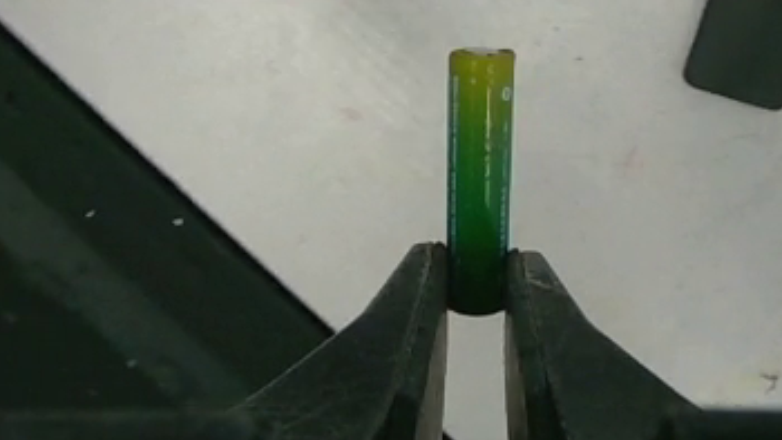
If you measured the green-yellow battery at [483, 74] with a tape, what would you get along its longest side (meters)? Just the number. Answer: 0.042
